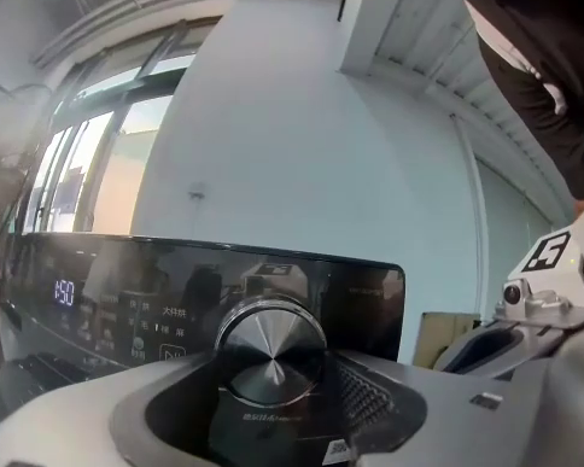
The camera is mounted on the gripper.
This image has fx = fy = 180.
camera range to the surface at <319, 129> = 41.5 inches
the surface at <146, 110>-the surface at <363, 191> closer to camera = the surface at <363, 191>
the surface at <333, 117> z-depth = 43.0 inches
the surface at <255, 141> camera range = 38.8 inches
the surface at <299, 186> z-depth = 37.9 inches
